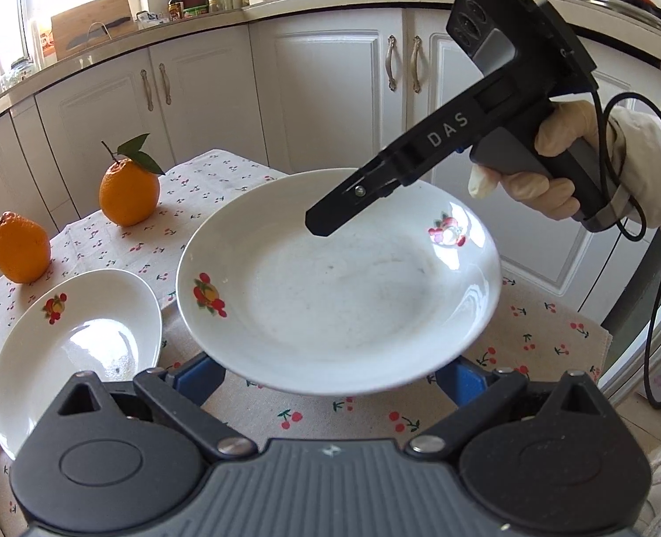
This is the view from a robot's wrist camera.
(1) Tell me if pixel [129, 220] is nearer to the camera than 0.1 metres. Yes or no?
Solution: no
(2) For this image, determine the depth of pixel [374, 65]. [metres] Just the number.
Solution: 0.705
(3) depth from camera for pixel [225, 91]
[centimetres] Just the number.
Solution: 99.5
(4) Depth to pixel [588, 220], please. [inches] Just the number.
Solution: 6.7
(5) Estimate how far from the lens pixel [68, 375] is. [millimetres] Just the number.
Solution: 193
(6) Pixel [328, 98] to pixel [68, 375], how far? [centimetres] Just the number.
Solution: 93.1
